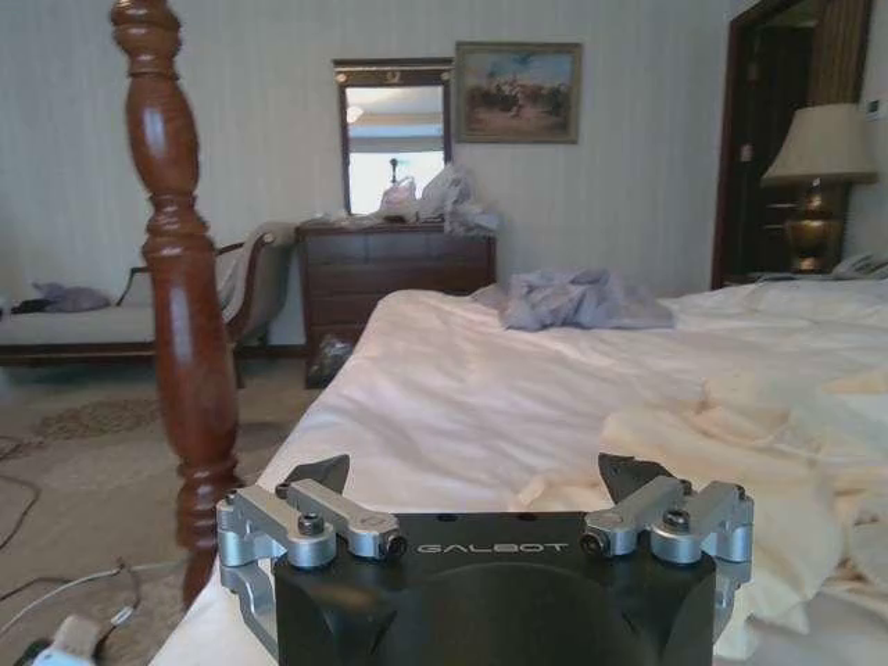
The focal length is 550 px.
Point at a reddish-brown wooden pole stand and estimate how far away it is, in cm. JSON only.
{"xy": [196, 368], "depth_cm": 69.1}
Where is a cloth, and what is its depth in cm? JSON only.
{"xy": [544, 299], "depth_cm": 122.7}
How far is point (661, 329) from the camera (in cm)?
119.0
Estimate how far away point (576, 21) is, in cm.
348.0
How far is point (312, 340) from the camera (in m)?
3.294
